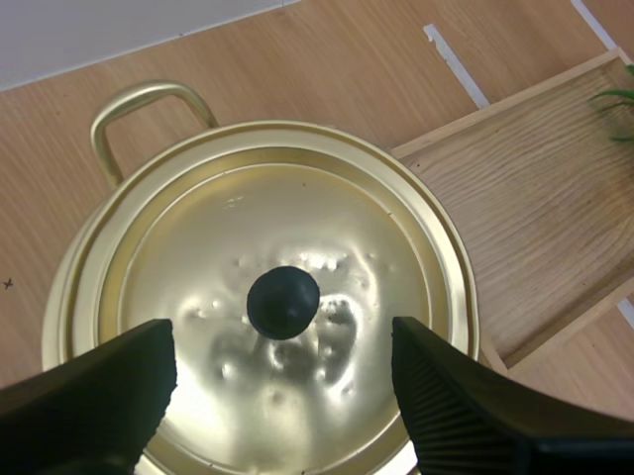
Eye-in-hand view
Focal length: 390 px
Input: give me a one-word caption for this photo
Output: cookware
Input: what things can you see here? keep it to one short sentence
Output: there's a gold pot with a lid, a wooden tray, a bit of something green and the dark gripper fingers.
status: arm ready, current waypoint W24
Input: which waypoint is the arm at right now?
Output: the arm is at waypoint W24.
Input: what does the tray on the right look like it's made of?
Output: light brown wood
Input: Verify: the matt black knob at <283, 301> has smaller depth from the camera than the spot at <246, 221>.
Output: Yep.
